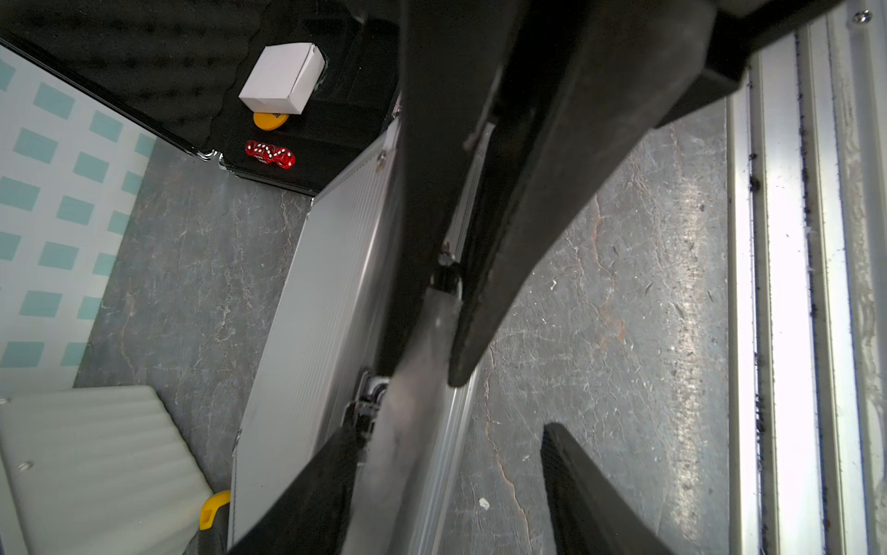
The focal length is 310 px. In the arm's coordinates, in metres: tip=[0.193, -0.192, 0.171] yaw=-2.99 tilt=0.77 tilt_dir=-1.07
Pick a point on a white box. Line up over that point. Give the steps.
White box: pixel (278, 87)
Going straight down, the gripper lands at: (513, 388)
Error right in the picture ≈ -0.222 m
Error up in the picture ≈ 0.279 m
Picture right, in the arm's axes = (cos(yaw), sin(yaw)) = (cos(-2.99), sin(-2.99)) = (-0.989, -0.151)
Picture up, in the arm's axes = (-sin(yaw), cos(yaw)) = (0.151, -0.989)
Move = error right × picture right + error up × picture up = -0.222 × (-0.989, -0.151) + 0.279 × (0.151, -0.989) = (0.262, -0.242) m
Target = tip + move = (0.193, -0.192) + (0.262, -0.242) = (0.455, -0.434) m
Distance to move = √(0.262² + (-0.242)²) = 0.357 m
Lined up to begin with (within 0.02 m)? 0.357 ≥ 0.02, so no
